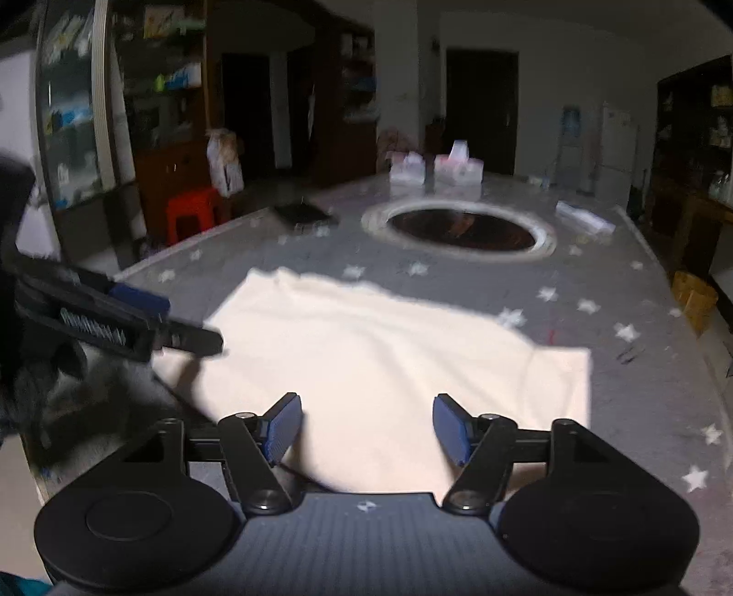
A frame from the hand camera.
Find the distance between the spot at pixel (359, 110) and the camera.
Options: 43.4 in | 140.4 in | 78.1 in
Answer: 140.4 in
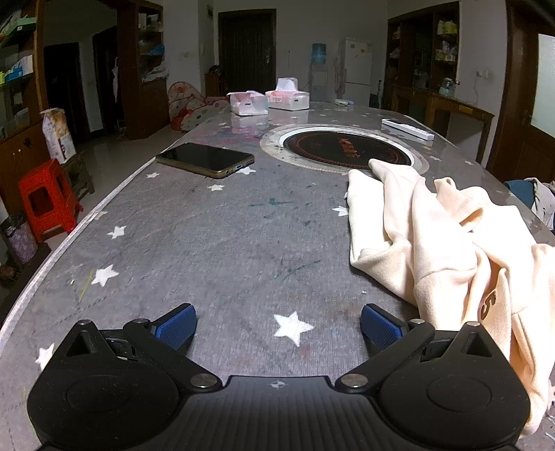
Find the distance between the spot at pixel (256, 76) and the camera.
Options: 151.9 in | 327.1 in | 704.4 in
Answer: 151.9 in
